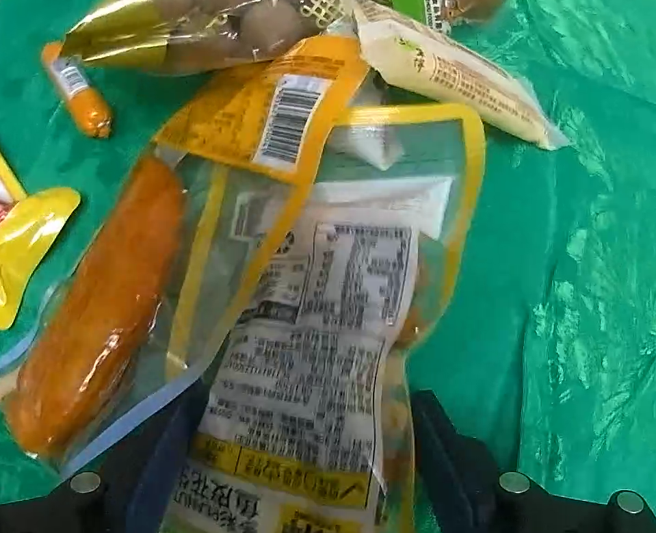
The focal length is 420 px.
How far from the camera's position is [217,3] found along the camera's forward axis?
0.109 m

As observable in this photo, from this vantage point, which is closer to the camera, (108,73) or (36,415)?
(36,415)

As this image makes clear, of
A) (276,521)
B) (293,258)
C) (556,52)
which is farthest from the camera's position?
(556,52)

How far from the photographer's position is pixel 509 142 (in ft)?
0.497

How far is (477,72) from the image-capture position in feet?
0.394

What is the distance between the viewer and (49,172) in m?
0.154

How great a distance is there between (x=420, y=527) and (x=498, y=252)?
9.1 cm

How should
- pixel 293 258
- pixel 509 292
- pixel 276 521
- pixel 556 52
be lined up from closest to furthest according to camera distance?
pixel 276 521, pixel 293 258, pixel 509 292, pixel 556 52

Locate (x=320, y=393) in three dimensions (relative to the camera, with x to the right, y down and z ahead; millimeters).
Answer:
(-2, 29, 95)

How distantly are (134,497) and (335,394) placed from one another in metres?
0.050

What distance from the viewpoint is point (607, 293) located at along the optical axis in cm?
12.9

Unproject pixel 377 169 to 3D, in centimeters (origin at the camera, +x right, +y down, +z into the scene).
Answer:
(1.3, -2.4, 10.4)

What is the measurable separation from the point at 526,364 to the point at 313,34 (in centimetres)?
12.3

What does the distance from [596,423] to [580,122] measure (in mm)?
125

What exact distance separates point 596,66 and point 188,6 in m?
0.197

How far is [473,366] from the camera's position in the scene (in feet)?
0.400

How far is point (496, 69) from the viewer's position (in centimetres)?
13.1

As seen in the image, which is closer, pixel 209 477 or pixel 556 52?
pixel 209 477

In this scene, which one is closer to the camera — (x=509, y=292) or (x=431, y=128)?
(x=431, y=128)

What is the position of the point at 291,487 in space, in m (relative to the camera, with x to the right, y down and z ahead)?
(-0.008, 0.052, 0.089)

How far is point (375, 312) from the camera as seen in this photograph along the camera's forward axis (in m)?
0.098

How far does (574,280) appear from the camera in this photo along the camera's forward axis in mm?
131

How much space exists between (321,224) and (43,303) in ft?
0.360
